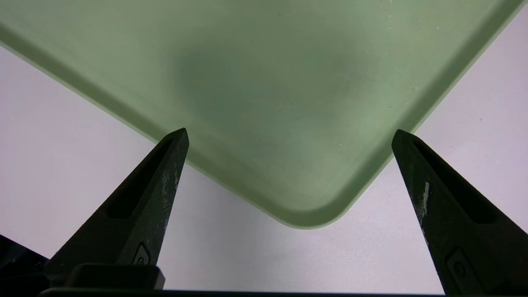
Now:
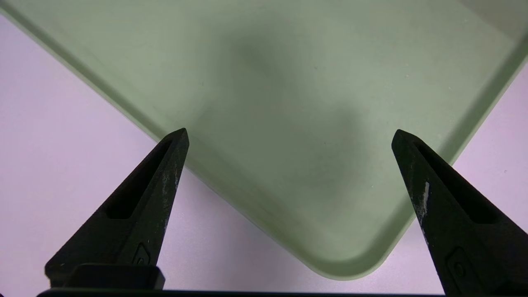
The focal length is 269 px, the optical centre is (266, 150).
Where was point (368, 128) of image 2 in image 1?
[340, 83]
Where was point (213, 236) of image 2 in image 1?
[193, 196]
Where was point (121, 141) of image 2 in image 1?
[84, 116]
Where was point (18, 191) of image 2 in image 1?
[4, 170]
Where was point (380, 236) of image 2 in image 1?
[346, 188]
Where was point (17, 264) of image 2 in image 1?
[31, 228]
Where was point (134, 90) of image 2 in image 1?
[81, 60]
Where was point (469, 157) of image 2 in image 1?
[446, 106]
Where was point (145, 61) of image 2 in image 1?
[83, 21]
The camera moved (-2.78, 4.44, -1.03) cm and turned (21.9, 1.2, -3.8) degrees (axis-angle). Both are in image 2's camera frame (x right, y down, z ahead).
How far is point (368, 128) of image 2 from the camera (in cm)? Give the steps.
Match in image 1: (340, 83)
Lens distortion: small
Corrected for the turn = (340, 83) rotated by (-21.9, -1.2, 3.8) degrees = (333, 192)
Parallax in y = 192 − 128 = 64 px
Pixels from centre = 192 − 150 = 42 px
Depth = (focal length × move down − pixels from centre × move ahead) ÷ parallax = (269 × 4.44 − 42 × (-1.03)) ÷ 64 = (1194.36 − (-43.26)) ÷ 64 = 1237.62 ÷ 64 = 19.3 cm
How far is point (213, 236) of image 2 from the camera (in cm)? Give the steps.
Match in image 1: (193, 196)
Lens distortion: small
Corrected for the turn = (193, 196) rotated by (-21.9, -1.2, 3.8) degrees = (168, 310)
Parallax in y = 310 − 236 = 74 px
Pixels from centre = 310 − 150 = 160 px
Depth = (focal length × move down − pixels from centre × move ahead) ÷ parallax = (269 × 4.44 − 160 × (-1.03)) ÷ 74 = (1194.36 − (-164.8)) ÷ 74 = 1359.16 ÷ 74 = 18.4 cm
